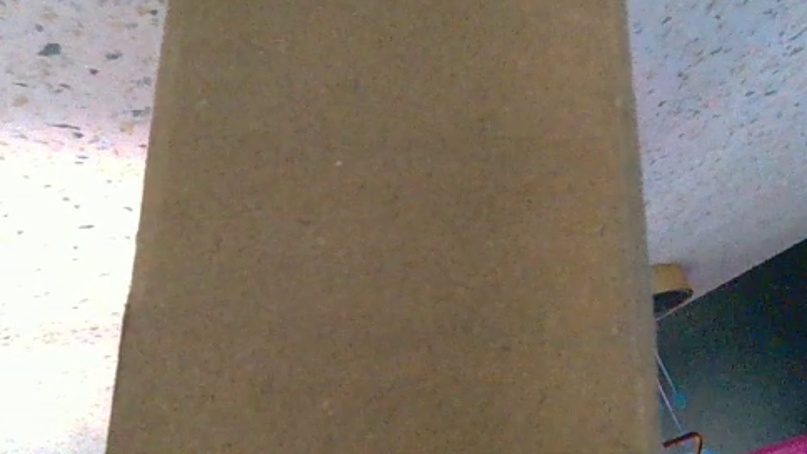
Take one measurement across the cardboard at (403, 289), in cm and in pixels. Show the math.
Real span ~ 5.2 cm
Edges: (130, 289), (647, 289)
Span in the image = 647 - 130 = 517 px
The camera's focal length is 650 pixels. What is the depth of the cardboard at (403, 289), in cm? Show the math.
Depth = focal length * real span / span in the image = 650 * 5.2 / 517 = 6.5 cm
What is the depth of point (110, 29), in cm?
12.7
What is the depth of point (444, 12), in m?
0.07
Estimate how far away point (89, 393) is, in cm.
34.5
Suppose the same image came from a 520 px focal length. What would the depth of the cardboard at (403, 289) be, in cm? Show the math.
Depth = focal length * real span / span in the image = 520 * 5.2 / 517 = 5.2 cm
